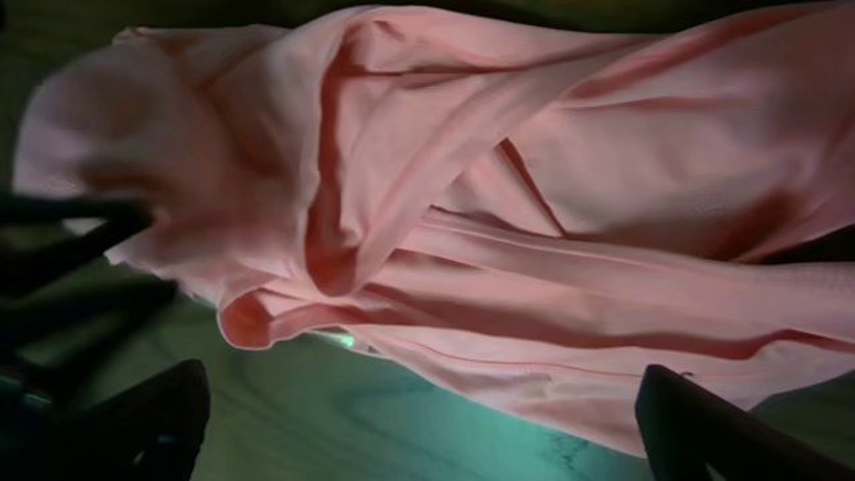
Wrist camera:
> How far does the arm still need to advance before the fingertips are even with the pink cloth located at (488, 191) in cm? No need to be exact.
12
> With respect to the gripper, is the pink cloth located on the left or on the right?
right
